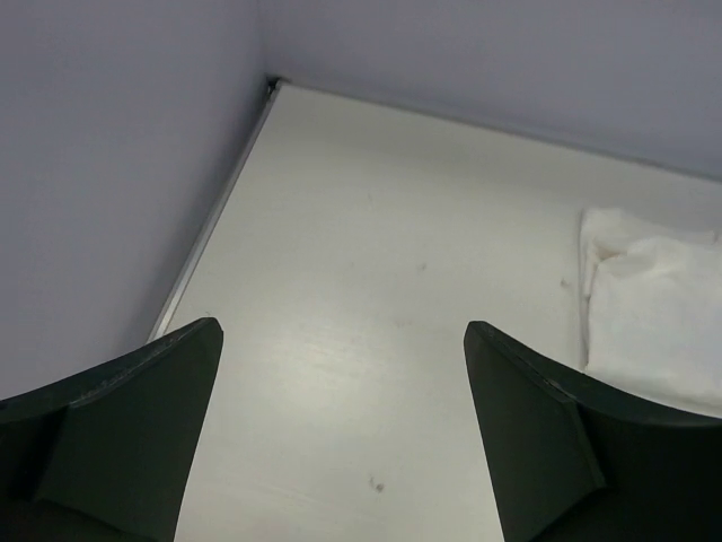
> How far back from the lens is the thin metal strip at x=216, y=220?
24.0 inches
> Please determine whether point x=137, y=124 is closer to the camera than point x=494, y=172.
Yes
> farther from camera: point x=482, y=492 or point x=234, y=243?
Point x=234, y=243
